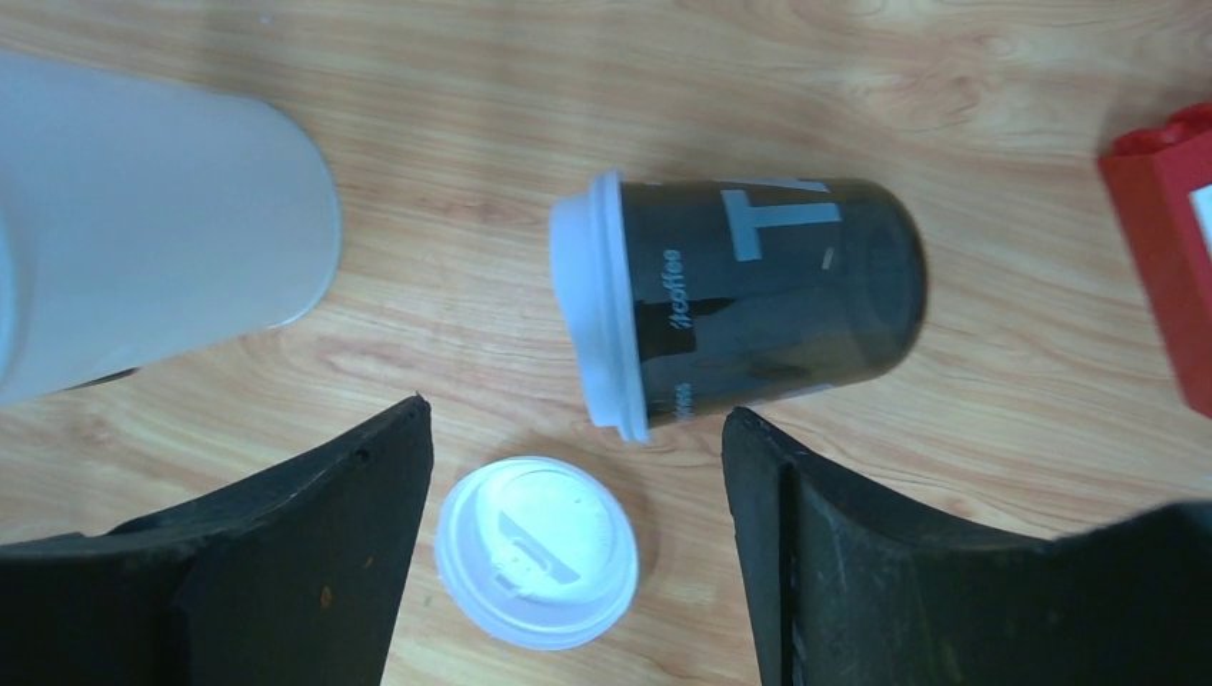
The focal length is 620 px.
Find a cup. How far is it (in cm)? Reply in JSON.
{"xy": [742, 282], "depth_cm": 15.4}
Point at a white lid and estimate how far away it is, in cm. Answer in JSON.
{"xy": [536, 556], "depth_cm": 28.7}
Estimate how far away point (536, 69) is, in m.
0.241
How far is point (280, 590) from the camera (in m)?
0.081
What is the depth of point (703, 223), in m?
0.156
